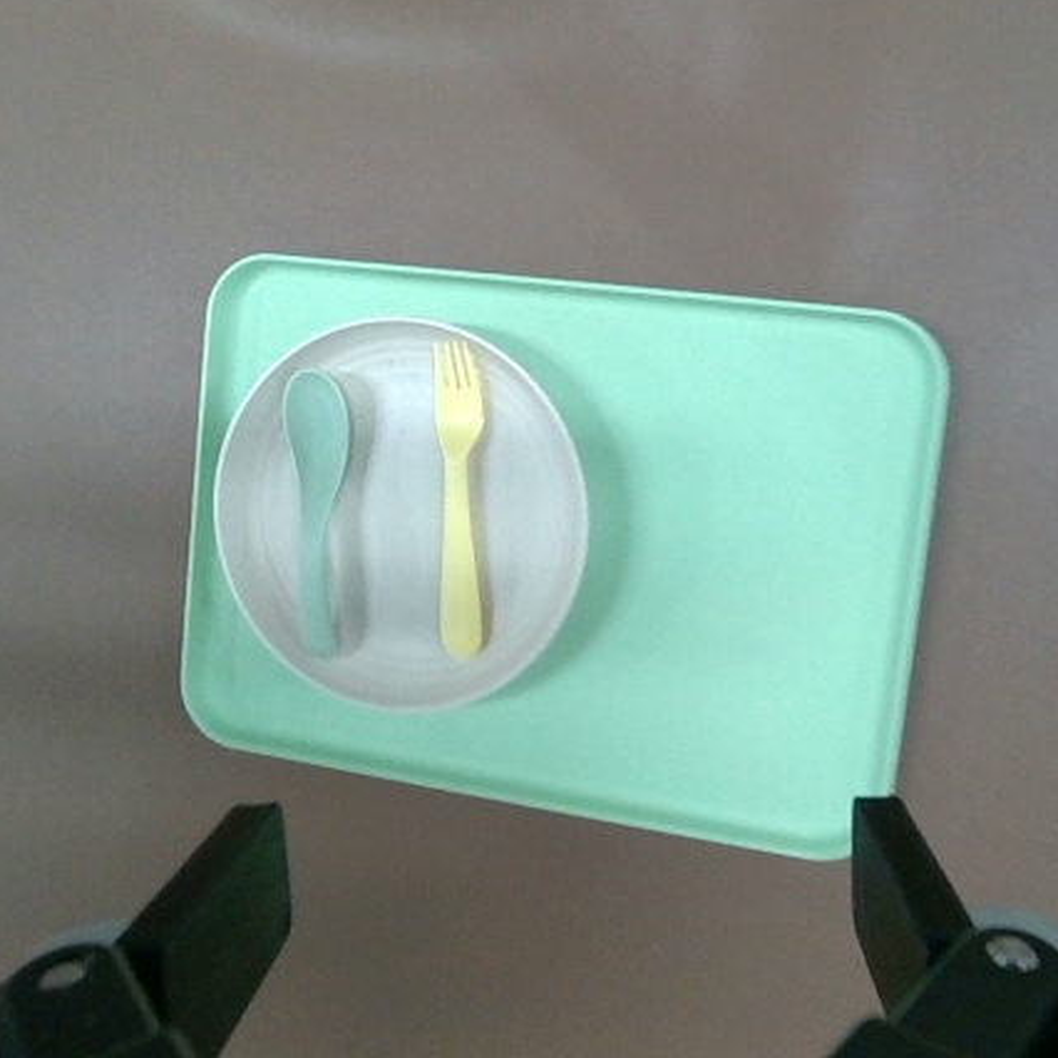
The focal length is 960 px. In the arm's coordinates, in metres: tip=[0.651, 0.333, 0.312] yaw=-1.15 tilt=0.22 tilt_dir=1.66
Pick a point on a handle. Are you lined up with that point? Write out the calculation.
Handle: at (460, 567)
Spot straight below the gripper: (737, 557)
Gap right in the picture ≈ -0.140 m
Gap up in the picture ≈ -0.006 m
Picture right, in the arm's axes = (cos(yaw), sin(yaw)) = (cos(-1.15), sin(-1.15)) = (0.408, -0.913)
Picture up, in the arm's axes = (-sin(yaw), cos(yaw)) = (0.913, 0.408)
Move = gap right × picture right + gap up × picture up = -0.140 × (0.408, -0.913) + (-0.006) × (0.913, 0.408) = (-0.063, 0.125) m
New position = tip + move = (0.651, 0.333) + (-0.063, 0.125) = (0.588, 0.458) m
Length of the move = √((-0.063)² + 0.125²) = 0.140 m
Lined up (within 0.02 m)? 0.140 ≥ 0.02, so no
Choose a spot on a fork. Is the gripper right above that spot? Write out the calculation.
Fork: at (460, 398)
Spot straight below the gripper: (737, 557)
Gap right in the picture ≈ -0.136 m
Gap up in the picture ≈ 0.080 m
Picture right, in the arm's axes = (cos(yaw), sin(yaw)) = (cos(-1.15), sin(-1.15)) = (0.408, -0.913)
Picture up, in the arm's axes = (-sin(yaw), cos(yaw)) = (0.913, 0.408)
Move = gap right × picture right + gap up × picture up = -0.136 × (0.408, -0.913) + 0.080 × (0.913, 0.408) = (0.018, 0.157) m
New position = tip + move = (0.651, 0.333) + (0.018, 0.157) = (0.669, 0.490) m
Length of the move = √(0.018² + 0.157²) = 0.158 m
Lined up (within 0.02 m)? 0.158 ≥ 0.02, so no
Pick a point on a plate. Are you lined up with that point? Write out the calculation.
Plate: at (532, 510)
Spot straight below the gripper: (737, 557)
Gap right in the picture ≈ -0.102 m
Gap up in the picture ≈ 0.022 m
Picture right, in the arm's axes = (cos(yaw), sin(yaw)) = (cos(-1.15), sin(-1.15)) = (0.408, -0.913)
Picture up, in the arm's axes = (-sin(yaw), cos(yaw)) = (0.913, 0.408)
Move = gap right × picture right + gap up × picture up = -0.102 × (0.408, -0.913) + 0.022 × (0.913, 0.408) = (-0.022, 0.102) m
New position = tip + move = (0.651, 0.333) + (-0.022, 0.102) = (0.629, 0.435) m
Length of the move = √((-0.022)² + 0.102²) = 0.104 m
Lined up (within 0.02 m)? 0.104 ≥ 0.02, so no
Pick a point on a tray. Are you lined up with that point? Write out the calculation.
Tray: at (718, 686)
Spot straight below the gripper: (737, 557)
Gap right in the picture ≈ -0.009 m
Gap up in the picture ≈ -0.064 m
Picture right, in the arm's axes = (cos(yaw), sin(yaw)) = (cos(-1.15), sin(-1.15)) = (0.408, -0.913)
Picture up, in the arm's axes = (-sin(yaw), cos(yaw)) = (0.913, 0.408)
Move = gap right × picture right + gap up × picture up = -0.009 × (0.408, -0.913) + (-0.064) × (0.913, 0.408) = (-0.062, -0.018) m
New position = tip + move = (0.651, 0.333) + (-0.062, -0.018) = (0.589, 0.315) m
Length of the move = √((-0.062)² + (-0.018)²) = 0.065 m
Lined up (within 0.02 m)? 0.065 ≥ 0.02, so no
